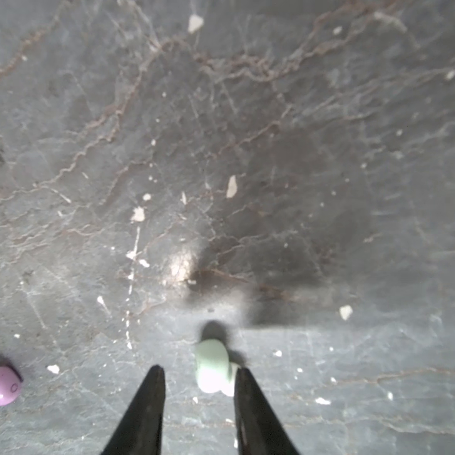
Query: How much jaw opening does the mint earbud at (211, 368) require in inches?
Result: About 0.8 inches
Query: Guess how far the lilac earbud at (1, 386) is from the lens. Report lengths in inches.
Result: About 5.9 inches
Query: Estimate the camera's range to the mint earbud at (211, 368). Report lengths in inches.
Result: About 4.4 inches
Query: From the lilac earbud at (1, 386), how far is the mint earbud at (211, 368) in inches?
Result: About 5.1 inches
